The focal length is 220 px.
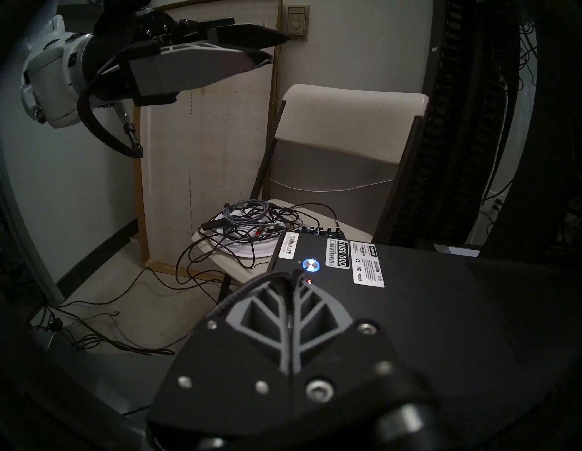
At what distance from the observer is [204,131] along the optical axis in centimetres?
89.3

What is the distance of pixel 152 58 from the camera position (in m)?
0.11

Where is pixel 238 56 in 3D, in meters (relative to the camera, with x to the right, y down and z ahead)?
(-0.030, -0.098, 0.123)

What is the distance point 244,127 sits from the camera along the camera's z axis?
0.86 metres

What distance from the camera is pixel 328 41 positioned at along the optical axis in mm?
789

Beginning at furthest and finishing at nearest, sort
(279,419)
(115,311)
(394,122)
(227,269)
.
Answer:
(115,311) > (394,122) > (227,269) > (279,419)

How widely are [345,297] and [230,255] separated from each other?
0.42m

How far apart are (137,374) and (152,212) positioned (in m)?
0.72

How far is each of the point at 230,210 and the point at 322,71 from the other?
67.9 centimetres

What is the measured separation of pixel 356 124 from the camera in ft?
2.17

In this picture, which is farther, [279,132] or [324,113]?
[279,132]

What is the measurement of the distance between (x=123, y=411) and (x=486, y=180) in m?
1.56

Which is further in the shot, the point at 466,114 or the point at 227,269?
the point at 466,114

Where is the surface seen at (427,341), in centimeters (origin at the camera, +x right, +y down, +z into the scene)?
(11.1, 9.6, 15.7)

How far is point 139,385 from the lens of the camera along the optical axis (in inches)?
22.79

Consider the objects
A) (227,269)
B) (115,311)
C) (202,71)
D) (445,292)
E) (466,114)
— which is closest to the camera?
(202,71)

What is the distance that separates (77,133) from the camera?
0.81m

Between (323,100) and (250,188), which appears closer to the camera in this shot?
(323,100)

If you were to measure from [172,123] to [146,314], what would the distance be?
82.6cm

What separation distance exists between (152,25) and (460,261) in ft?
1.30

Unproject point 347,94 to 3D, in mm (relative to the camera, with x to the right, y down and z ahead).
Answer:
(193, -405, 680)

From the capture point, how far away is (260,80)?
79.6cm

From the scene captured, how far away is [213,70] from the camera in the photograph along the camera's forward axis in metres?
0.13
